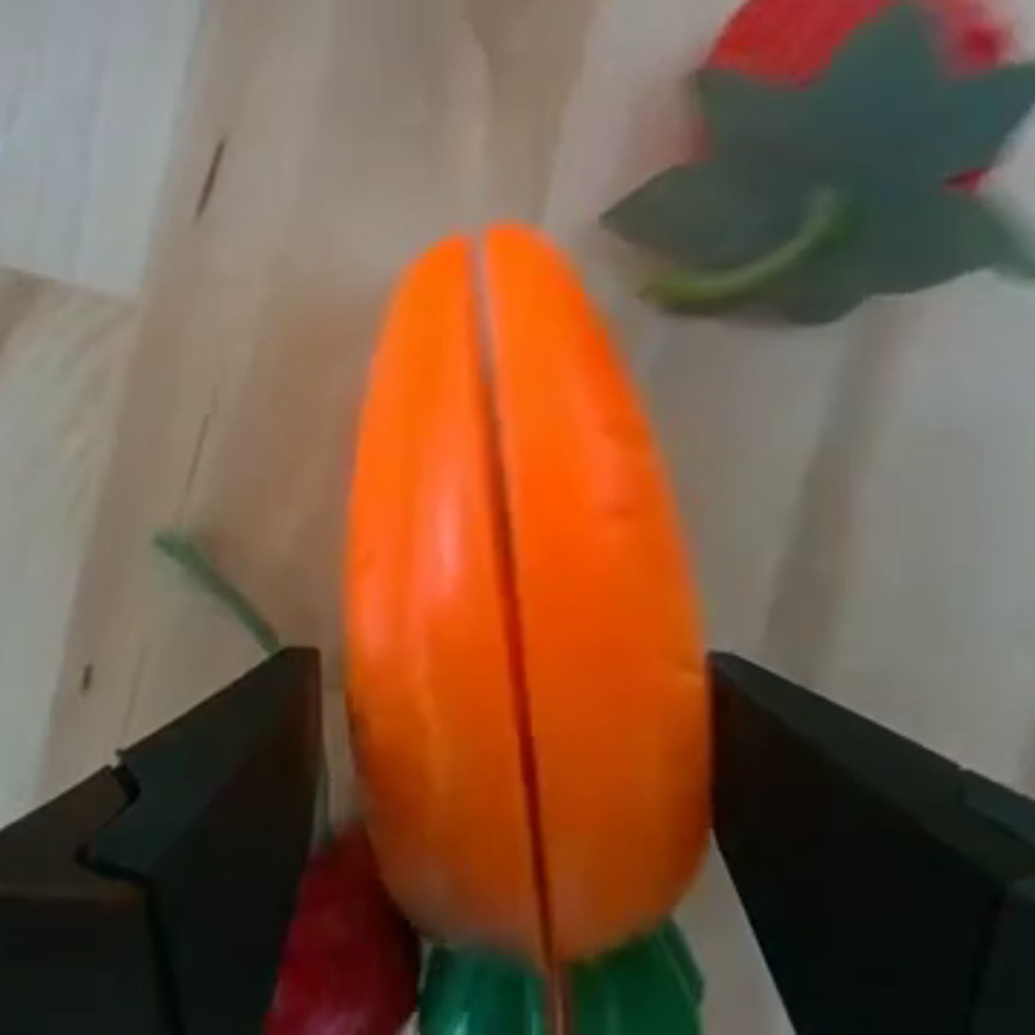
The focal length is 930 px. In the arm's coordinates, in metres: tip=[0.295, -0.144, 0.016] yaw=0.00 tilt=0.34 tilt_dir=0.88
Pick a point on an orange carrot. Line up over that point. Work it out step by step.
Orange carrot: pixel (518, 576)
Going straight down, the gripper lands at: (511, 690)
Gap right in the image ~ -0.006 m
Gap up in the image ~ 0.017 m
Image right, in the arm's axes = (cos(yaw), sin(yaw)) = (cos(0.00), sin(0.00)) = (1.000, 0.000)
Image up, in the arm's axes = (-sin(yaw), cos(yaw)) = (0.000, 1.000)
Move = gap right * image right + gap up * image up = -0.006 * (1.000, 0.000) + 0.017 * (0.000, 1.000) = (-0.006, 0.017) m
Target = tip + move = (0.295, -0.144) + (-0.006, 0.017) = (0.289, -0.127) m
Distance to move = sqrt((-0.006)**2 + 0.017**2) = 0.018 m
Lined up before the move (within 0.02 m)? 0.018 < 0.02, so yes
